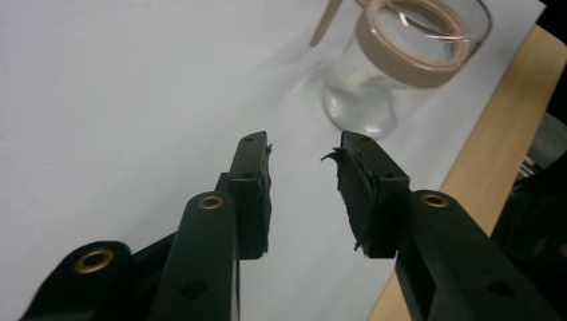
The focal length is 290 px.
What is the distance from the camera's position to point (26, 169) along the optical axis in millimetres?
188

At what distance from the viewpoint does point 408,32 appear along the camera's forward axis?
0.681 feet

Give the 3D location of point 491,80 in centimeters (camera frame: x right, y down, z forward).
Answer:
(24.9, -9.6, 34.5)

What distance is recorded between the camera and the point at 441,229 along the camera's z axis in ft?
0.21

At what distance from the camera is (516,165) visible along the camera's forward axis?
0.29 metres

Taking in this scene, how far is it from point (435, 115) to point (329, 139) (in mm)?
126

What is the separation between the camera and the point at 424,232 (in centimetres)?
6.4

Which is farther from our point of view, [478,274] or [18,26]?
[18,26]

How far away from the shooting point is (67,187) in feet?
0.62

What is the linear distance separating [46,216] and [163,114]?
0.333ft

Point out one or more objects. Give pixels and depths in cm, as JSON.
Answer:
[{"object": "jar", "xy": [403, 68], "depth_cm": 18.3}]

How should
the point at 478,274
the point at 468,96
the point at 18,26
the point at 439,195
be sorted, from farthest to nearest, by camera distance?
the point at 468,96, the point at 18,26, the point at 439,195, the point at 478,274

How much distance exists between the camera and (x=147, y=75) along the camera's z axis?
0.790 feet

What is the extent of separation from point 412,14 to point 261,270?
0.711ft

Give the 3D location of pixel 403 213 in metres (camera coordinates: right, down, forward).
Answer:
(0.032, 0.014, 0.078)

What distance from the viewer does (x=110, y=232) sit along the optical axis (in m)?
0.18

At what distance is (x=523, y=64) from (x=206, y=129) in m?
0.41
